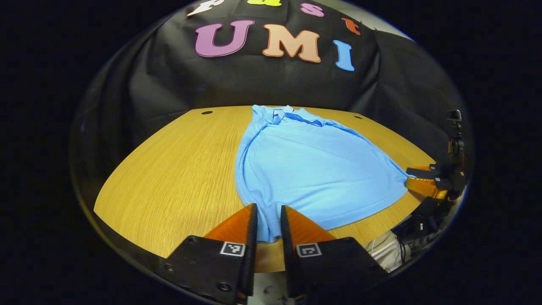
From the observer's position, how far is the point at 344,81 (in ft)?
2.082

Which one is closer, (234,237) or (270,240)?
(234,237)

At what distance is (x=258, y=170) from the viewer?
0.708ft

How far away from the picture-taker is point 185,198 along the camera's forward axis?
151mm

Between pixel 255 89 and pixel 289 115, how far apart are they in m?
0.305

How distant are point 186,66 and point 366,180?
85.7 cm

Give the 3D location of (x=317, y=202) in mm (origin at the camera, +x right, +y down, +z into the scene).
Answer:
(62, 71, 162)

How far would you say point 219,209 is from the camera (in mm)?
145

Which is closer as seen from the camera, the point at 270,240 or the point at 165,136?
the point at 270,240

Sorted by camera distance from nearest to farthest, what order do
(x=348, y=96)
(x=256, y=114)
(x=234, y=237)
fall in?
(x=234, y=237) → (x=256, y=114) → (x=348, y=96)

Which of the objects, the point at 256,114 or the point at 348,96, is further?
the point at 348,96

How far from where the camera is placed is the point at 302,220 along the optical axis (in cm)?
11.0

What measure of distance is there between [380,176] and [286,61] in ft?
2.298

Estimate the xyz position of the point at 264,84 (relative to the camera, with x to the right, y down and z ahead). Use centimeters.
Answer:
(-3.3, -41.5, 60.6)

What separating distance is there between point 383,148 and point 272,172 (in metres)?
0.369

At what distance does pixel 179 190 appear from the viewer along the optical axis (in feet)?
0.531

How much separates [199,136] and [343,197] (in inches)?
14.23

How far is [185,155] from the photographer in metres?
0.243

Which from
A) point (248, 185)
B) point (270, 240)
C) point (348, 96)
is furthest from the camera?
point (348, 96)

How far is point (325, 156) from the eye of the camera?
25.6 centimetres

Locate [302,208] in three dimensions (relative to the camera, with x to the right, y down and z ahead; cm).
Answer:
(3.9, 7.5, 15.5)

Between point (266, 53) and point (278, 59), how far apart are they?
2.96 inches

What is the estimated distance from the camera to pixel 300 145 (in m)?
0.291
